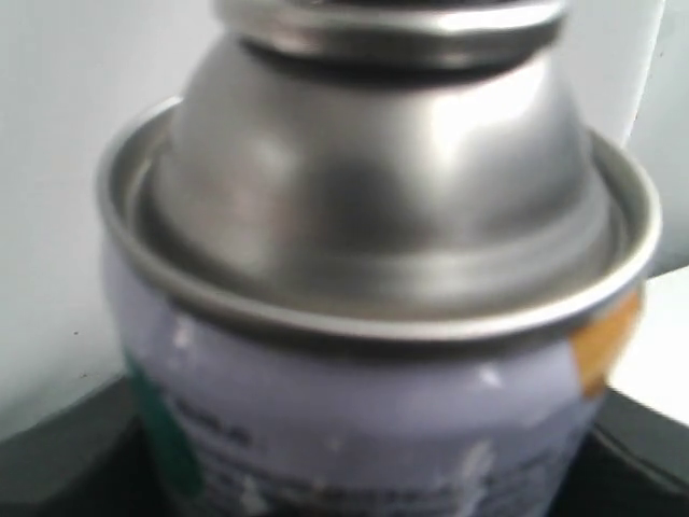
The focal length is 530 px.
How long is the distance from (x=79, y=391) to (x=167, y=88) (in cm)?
32.5

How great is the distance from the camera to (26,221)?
37.7 cm

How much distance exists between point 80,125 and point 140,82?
0.160 ft

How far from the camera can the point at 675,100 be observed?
479 millimetres

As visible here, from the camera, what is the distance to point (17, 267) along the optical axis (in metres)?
0.401

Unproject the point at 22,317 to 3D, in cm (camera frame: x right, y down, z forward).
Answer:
(-25.9, 6.7, 43.3)

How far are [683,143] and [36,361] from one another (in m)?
0.632

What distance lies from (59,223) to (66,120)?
0.282 feet

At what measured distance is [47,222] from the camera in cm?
38.3

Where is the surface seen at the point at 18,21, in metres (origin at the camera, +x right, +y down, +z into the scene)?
(-0.177, -0.117, 0.292)

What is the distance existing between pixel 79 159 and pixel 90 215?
49mm

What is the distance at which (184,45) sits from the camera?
0.331m

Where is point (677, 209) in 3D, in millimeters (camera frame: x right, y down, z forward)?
(367, -28, 587)

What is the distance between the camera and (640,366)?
461 mm

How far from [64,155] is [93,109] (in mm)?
40

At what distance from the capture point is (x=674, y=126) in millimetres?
500

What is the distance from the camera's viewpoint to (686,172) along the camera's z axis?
546 millimetres

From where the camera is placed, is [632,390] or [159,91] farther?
[632,390]

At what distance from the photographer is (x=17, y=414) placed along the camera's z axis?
1.654 feet
